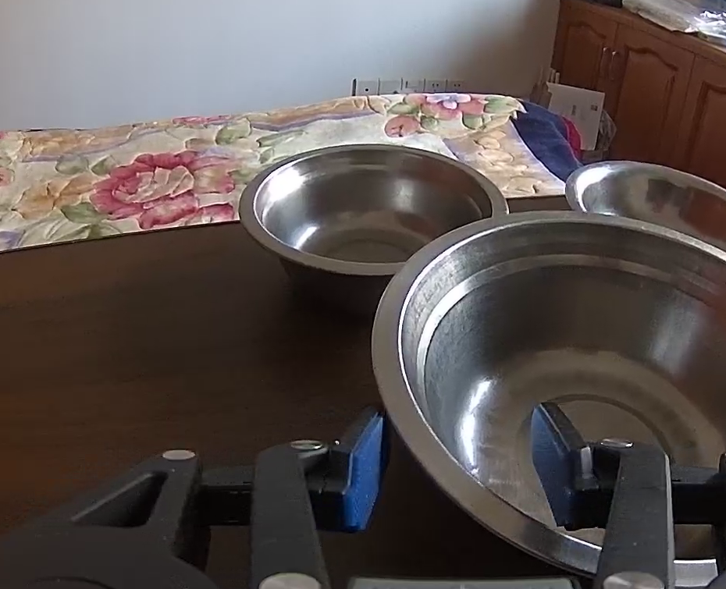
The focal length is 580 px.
- Work out how far the point at <547, 360> is from the point at <89, 157>. I need it in inches. Tell me briefly.
- About 42.7 inches.
- Work out how far the point at <248, 104> is from the point at <108, 212>. I need it in inches. Tell me briefly.
- About 45.4 inches.
- Work out how far the point at <432, 129> is from the point at <302, 345>. I need it in inches. Tell me briefly.
- About 38.9 inches.
- Tell me the distance from the viewpoint to the point at <302, 345>. I need it in inches. Tell me briefly.
- About 10.3 inches from the camera.
